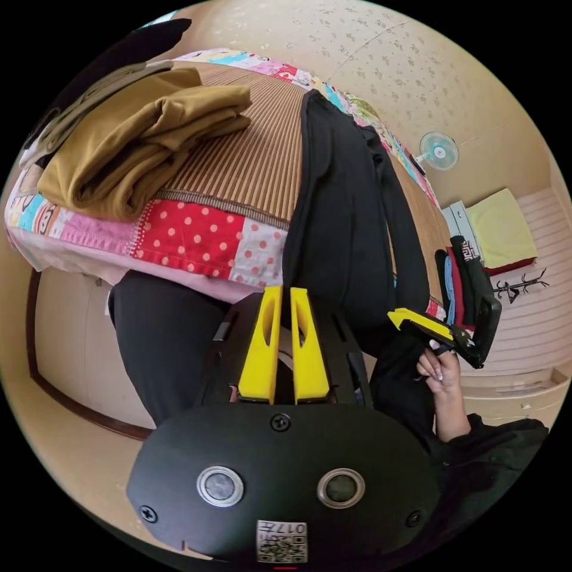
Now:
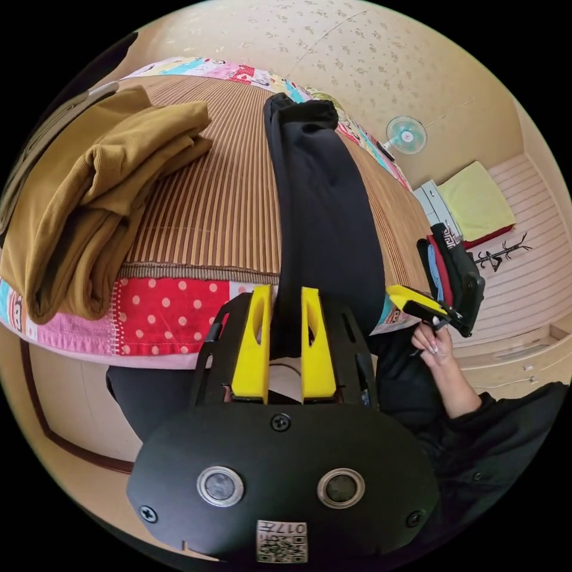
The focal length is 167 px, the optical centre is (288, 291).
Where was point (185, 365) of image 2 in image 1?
[187, 281]
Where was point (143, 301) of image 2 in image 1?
[169, 217]
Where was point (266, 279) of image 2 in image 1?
[279, 224]
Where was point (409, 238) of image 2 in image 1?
[428, 247]
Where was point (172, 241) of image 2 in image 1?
[205, 180]
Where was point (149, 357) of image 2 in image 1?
[157, 265]
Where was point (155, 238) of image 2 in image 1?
[191, 176]
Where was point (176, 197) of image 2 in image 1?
[215, 153]
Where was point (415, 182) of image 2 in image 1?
[444, 201]
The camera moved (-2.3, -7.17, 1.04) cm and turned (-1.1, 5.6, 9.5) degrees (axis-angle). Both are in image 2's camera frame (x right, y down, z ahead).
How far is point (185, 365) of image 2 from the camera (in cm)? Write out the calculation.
Match in image 1: (187, 281)
Lens distortion: too large to triangulate
Depth ≈ 14.8 cm
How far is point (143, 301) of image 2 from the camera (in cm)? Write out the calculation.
Match in image 1: (169, 217)
Lens distortion: too large to triangulate
Depth ≈ 12.4 cm
